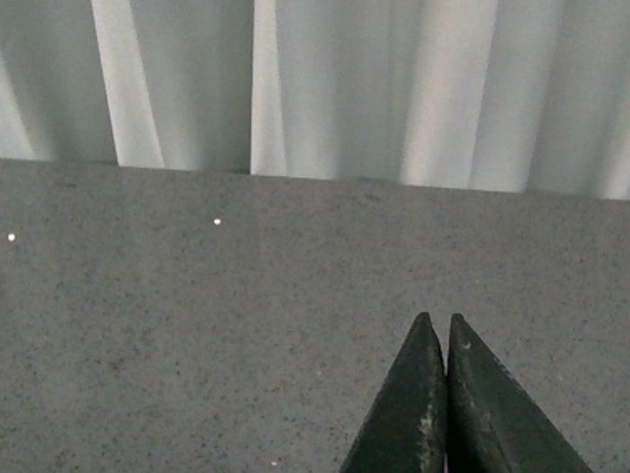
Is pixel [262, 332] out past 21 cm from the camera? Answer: yep
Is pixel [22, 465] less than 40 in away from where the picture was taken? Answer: yep
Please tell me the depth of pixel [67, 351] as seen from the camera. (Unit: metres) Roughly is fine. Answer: ~0.47 m
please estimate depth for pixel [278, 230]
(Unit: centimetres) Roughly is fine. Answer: ~60 cm
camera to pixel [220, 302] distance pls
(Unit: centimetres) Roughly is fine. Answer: ~52 cm
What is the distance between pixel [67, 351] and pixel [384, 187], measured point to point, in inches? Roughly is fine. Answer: ~13 in
